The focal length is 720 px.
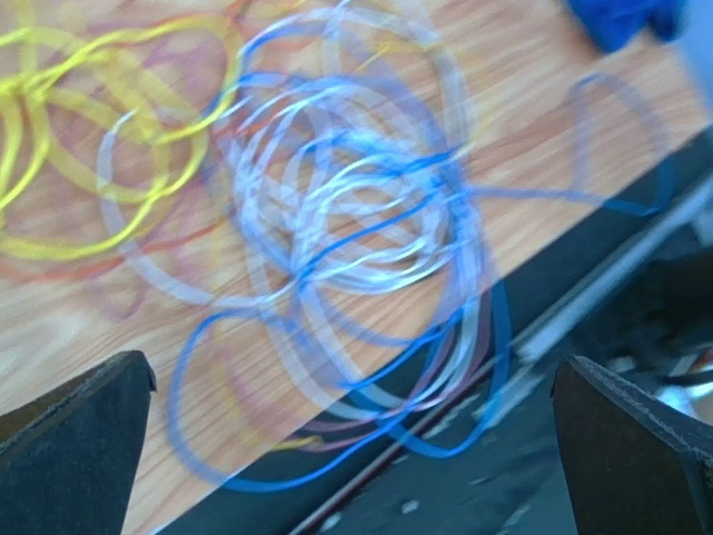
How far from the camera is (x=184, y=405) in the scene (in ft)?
0.929

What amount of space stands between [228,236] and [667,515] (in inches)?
9.76

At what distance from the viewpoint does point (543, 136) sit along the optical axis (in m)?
0.491

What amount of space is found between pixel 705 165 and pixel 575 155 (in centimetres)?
20.7

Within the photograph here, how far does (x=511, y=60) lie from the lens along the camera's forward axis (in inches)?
19.53

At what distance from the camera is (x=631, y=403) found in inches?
4.44

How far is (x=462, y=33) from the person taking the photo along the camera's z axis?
47.2cm

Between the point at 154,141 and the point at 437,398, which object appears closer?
the point at 154,141

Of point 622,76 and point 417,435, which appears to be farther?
point 622,76

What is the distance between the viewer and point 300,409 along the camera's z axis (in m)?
0.314

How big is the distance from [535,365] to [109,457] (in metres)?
0.323

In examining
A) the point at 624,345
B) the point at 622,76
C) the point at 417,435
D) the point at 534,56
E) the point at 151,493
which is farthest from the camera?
the point at 622,76

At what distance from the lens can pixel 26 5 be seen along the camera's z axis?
29.7cm

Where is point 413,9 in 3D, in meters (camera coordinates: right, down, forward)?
(0.035, -0.159, 0.448)

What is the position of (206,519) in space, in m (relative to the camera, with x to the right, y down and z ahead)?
(-0.058, 0.098, 0.277)

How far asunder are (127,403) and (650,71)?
59.9cm

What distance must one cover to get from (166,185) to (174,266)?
0.118ft

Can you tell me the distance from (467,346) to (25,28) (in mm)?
257

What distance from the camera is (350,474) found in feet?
1.051

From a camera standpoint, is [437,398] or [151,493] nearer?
[151,493]

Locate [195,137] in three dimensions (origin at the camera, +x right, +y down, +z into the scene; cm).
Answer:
(-7.2, -5.8, 32.2)

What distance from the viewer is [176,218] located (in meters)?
0.306

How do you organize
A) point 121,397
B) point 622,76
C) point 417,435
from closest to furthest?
point 121,397 < point 417,435 < point 622,76
